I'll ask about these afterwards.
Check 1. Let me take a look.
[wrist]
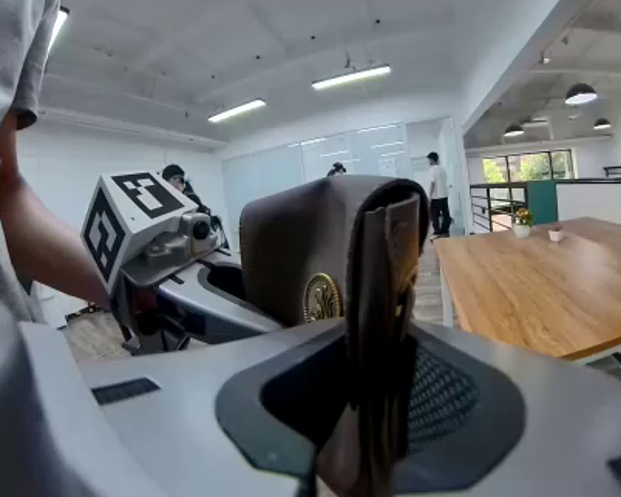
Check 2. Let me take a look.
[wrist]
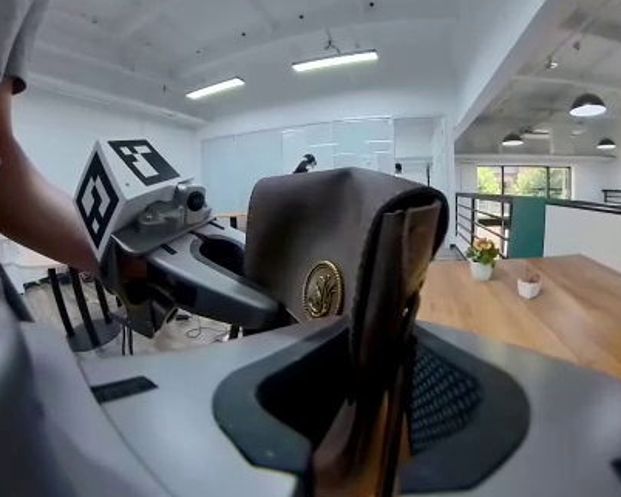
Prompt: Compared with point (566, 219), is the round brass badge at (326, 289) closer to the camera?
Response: yep

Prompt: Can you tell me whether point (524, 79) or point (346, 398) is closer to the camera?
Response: point (346, 398)

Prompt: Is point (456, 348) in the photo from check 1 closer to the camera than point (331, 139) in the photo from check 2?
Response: yep

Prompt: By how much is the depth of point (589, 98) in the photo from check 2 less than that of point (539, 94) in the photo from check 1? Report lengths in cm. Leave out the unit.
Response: 187

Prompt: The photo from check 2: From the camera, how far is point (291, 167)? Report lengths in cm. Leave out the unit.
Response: 436

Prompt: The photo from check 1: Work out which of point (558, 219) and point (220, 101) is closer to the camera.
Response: point (558, 219)

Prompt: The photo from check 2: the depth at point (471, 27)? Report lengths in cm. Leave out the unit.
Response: 151

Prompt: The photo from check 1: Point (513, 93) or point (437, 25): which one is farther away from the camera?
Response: point (513, 93)

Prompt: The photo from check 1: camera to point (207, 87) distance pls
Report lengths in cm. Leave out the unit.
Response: 418

